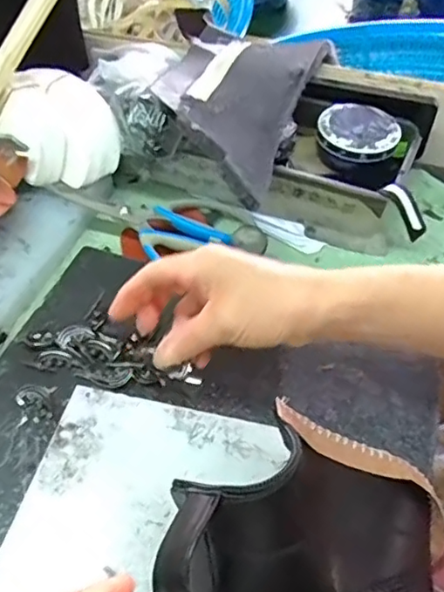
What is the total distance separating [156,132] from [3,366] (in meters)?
0.247

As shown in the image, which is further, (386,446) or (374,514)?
(386,446)

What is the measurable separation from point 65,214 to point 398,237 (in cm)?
29.8

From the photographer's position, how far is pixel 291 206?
0.552 meters

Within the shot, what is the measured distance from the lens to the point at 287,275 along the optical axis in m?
0.339

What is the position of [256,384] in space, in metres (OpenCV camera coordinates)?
(0.024, 0.062, 0.408)

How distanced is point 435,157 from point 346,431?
366 mm

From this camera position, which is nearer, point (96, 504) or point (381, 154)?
point (96, 504)

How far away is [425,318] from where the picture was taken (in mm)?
336

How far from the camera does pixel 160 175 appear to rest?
1.946 feet

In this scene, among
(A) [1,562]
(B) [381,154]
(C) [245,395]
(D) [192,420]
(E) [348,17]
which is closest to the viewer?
(A) [1,562]

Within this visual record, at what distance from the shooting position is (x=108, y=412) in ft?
1.188

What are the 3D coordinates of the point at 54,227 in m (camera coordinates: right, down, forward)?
(-0.148, -0.060, 0.522)

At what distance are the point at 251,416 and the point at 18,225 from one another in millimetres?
274

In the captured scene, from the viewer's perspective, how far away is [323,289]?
33.6 cm

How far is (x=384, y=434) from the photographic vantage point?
0.382 m

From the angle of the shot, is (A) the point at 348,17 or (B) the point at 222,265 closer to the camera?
(B) the point at 222,265

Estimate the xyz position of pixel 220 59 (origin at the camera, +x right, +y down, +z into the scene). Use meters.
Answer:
(-0.002, -0.221, 0.569)

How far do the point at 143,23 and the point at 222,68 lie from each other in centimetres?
62.4

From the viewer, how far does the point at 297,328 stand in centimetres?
33.8

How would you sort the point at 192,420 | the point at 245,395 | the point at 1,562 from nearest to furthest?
the point at 1,562, the point at 192,420, the point at 245,395

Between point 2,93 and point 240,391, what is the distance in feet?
1.191

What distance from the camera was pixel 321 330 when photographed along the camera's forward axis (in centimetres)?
34.1
